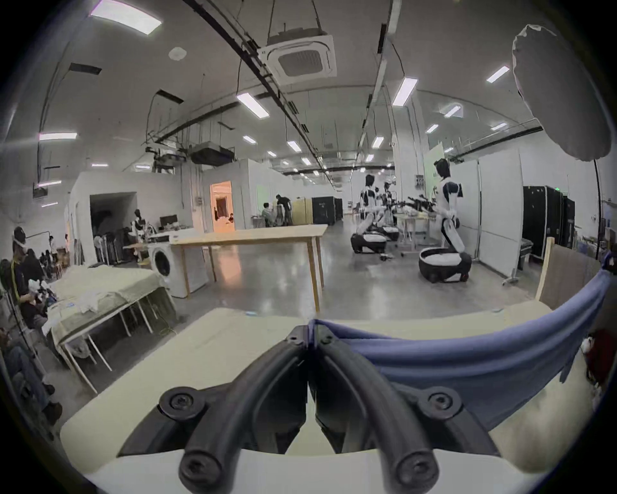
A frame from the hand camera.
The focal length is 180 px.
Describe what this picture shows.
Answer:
A black gripper holds a blue cloth over a pale table, with a wooden table, a washing machine and several black-and-white robots in the large room beyond.
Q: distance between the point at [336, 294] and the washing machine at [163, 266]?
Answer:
2.3m or so.
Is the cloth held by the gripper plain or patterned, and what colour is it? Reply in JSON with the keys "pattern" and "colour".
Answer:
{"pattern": "plain", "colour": "blue"}
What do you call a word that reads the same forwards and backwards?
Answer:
A word that reads the same forwards and backwards is called a palindrome.
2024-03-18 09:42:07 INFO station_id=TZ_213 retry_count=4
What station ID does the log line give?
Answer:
The station ID is TZ_213.
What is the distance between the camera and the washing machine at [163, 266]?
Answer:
That's 1.9m.
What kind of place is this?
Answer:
A large indoor robotics workspace
